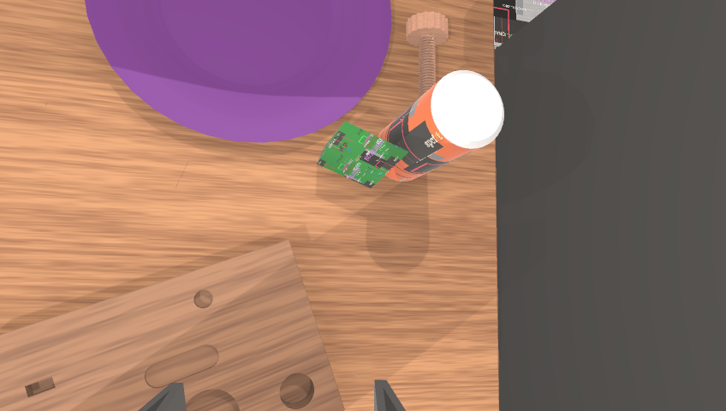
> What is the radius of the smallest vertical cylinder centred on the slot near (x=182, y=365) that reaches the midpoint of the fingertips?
About 0.057 m
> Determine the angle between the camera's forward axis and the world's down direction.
About 17°
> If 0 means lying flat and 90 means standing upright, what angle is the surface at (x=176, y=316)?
About 0°
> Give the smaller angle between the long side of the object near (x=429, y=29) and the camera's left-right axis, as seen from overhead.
About 89°
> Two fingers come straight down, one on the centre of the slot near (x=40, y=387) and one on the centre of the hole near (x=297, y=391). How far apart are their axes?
About 0.167 m
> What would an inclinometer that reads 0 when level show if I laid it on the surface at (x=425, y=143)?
About 90°
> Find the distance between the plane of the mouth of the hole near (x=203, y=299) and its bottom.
About 0.008 m
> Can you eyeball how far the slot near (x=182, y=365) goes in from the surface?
About 0.004 m
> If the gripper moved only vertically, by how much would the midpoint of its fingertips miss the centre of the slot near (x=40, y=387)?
About 0.135 m
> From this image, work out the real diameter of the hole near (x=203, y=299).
About 0.013 m
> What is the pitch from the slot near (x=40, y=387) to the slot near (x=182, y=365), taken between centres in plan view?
About 0.086 m
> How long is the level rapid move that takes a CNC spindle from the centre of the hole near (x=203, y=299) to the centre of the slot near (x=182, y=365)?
About 0.047 m
